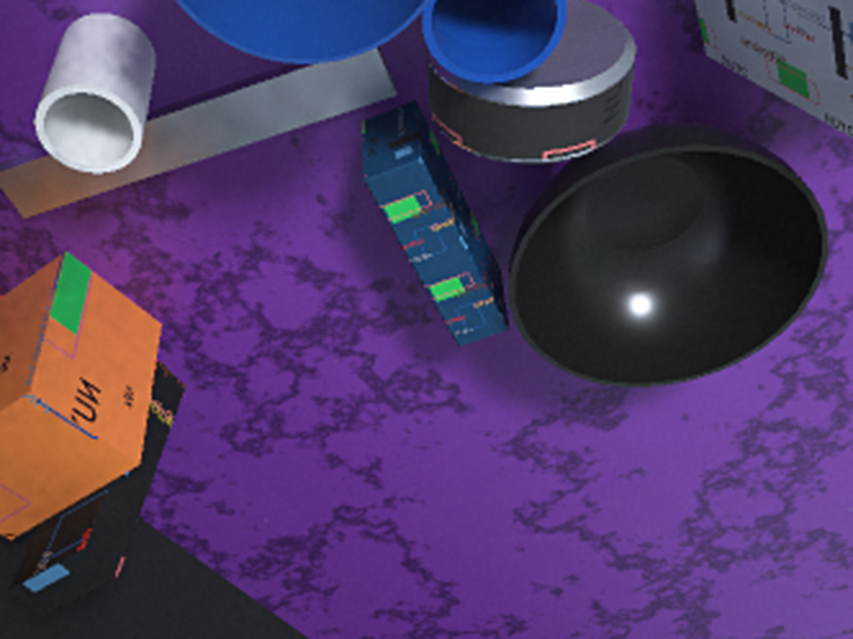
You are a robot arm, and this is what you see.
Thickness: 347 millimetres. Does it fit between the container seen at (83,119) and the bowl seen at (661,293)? no
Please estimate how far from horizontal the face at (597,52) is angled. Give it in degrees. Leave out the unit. 90
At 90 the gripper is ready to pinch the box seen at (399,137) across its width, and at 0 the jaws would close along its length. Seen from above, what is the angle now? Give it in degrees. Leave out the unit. 67
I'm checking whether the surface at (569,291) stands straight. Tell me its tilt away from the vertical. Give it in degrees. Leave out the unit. 39
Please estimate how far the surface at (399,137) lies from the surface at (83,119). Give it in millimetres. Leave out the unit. 139
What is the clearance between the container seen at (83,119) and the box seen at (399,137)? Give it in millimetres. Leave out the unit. 96
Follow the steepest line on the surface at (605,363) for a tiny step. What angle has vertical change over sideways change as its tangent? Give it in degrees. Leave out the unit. 77
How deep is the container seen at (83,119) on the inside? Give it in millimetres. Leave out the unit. 53
